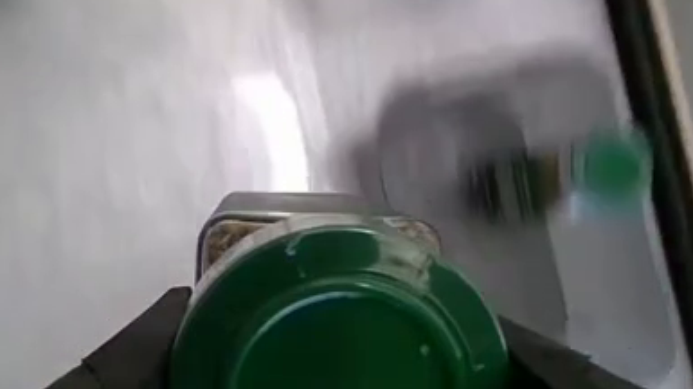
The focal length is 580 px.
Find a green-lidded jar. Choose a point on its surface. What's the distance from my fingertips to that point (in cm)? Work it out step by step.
Where the fingertips would meet: at (317, 315), depth ~ 10.9 cm
Green-lidded jar: at (339, 357), depth ~ 7.6 cm
Ahead = object depth - fingertip depth = 7.6 - 10.9 = -3.3 cm
Right of the fingertips ~ 0.0 cm
Down from the fingertips ~ 0.0 cm
Distance = sqrt(ahead**2 + right**2 + down**2) = sqrt((-3.3)**2 + 0.0**2 + 0.0**2) = 3.3 cm
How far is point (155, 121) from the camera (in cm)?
38.3
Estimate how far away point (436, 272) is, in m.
0.079
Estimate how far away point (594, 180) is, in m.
0.292
